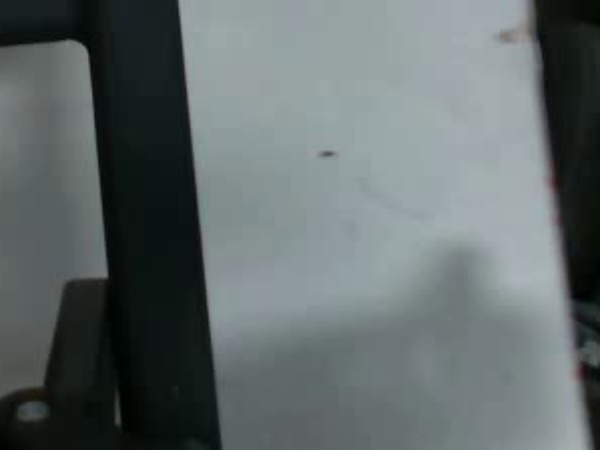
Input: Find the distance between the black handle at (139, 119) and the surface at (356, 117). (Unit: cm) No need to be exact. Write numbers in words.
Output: nine centimetres
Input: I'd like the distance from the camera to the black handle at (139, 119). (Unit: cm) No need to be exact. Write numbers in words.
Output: fifteen centimetres
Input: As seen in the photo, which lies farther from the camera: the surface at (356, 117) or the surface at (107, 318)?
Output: the surface at (356, 117)
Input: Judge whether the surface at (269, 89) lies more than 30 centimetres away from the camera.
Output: no
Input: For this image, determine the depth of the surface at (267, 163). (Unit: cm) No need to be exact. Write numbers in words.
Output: twenty-four centimetres
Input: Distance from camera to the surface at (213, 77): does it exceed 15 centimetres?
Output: yes
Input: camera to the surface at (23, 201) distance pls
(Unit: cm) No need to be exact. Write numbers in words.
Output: twenty-three centimetres
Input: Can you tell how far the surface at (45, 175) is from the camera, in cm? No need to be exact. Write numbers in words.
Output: twenty-three centimetres
